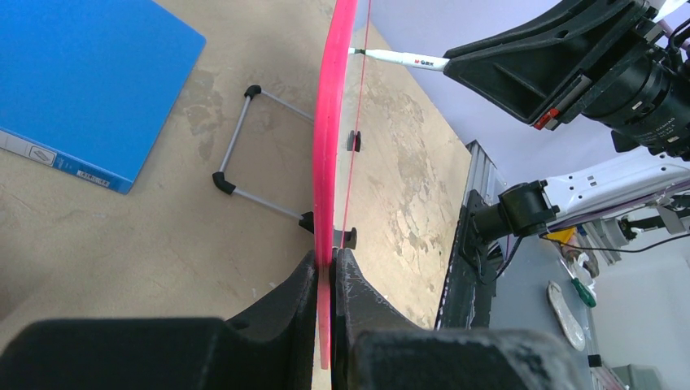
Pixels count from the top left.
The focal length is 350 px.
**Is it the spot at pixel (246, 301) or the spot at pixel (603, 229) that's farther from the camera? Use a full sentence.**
Comparing the spot at pixel (246, 301) with the spot at pixel (603, 229), the object at greater depth is the spot at pixel (603, 229).

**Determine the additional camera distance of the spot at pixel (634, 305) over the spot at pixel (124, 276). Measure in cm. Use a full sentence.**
Relative to the camera, the spot at pixel (634, 305) is deeper than the spot at pixel (124, 276) by 78.5 cm.

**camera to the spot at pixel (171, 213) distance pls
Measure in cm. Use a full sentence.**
The distance from the camera to the spot at pixel (171, 213) is 30.0 cm.

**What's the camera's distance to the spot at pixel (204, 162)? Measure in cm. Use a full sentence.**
The z-distance from the camera to the spot at pixel (204, 162) is 34.2 cm.

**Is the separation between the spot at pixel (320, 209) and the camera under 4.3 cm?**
no

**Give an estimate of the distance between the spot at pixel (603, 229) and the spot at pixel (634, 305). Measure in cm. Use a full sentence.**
In the real scene, the spot at pixel (603, 229) and the spot at pixel (634, 305) are separated by 46.5 cm, point to point.

